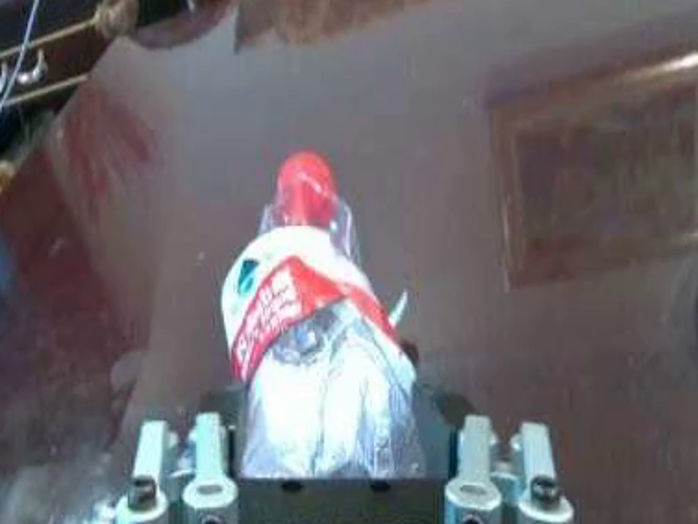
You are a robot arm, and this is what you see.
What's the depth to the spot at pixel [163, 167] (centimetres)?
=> 44.5
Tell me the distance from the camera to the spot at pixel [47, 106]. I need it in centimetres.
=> 133.7
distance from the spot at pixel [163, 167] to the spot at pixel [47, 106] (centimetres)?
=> 107.9
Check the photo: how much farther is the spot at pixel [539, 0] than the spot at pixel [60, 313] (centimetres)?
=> 12.1
